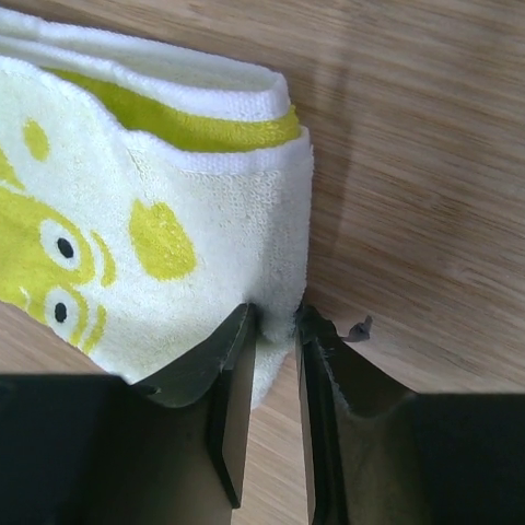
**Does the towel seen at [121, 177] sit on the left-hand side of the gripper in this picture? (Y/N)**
Y

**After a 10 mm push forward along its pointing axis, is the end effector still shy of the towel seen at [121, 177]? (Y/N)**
Y

